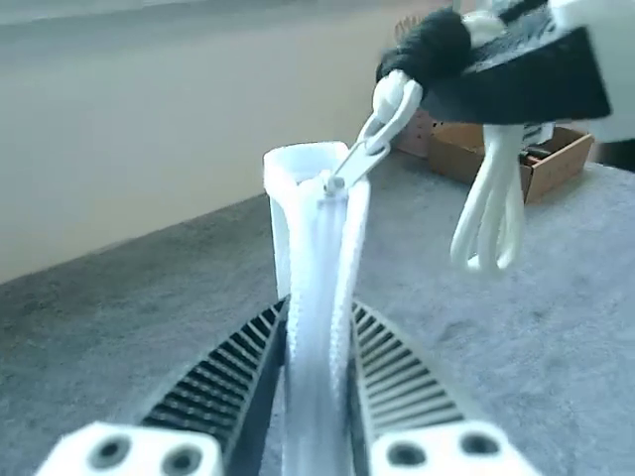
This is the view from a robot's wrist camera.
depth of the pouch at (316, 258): 12.7 centimetres
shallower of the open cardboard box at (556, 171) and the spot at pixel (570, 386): the spot at pixel (570, 386)
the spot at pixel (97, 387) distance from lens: 39.1 centimetres
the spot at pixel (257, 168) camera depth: 66.6 centimetres
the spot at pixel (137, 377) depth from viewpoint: 39.8 centimetres
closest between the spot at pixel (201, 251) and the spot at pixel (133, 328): the spot at pixel (133, 328)
